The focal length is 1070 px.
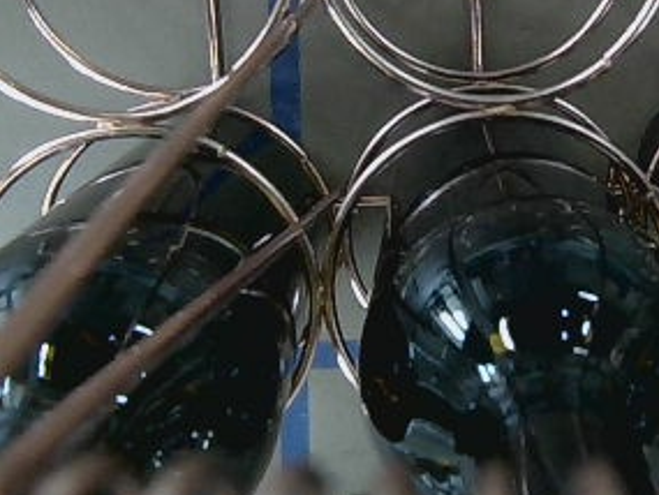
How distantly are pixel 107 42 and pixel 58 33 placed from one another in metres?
0.016

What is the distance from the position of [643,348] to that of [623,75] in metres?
0.175

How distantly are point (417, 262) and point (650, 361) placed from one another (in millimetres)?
54

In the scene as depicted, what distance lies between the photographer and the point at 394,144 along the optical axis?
0.363 meters

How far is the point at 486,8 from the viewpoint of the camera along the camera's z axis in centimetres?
34.8

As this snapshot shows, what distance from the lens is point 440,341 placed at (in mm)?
206

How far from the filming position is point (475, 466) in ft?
0.640

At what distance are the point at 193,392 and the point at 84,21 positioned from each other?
0.188 metres

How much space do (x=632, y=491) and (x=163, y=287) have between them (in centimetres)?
10.2

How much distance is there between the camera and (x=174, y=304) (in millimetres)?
222

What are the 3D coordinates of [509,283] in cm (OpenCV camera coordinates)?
(3.4, 0.7, 20.3)

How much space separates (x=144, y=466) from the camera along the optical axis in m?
0.201

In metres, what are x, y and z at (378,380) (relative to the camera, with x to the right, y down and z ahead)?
(0.010, 0.027, 0.221)

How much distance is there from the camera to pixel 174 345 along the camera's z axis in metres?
0.210

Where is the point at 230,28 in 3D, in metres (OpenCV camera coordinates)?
(-0.033, -0.073, 0.359)

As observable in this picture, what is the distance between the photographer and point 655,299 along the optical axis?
200 mm

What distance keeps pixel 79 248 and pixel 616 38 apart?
203 mm

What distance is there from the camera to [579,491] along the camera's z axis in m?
0.157
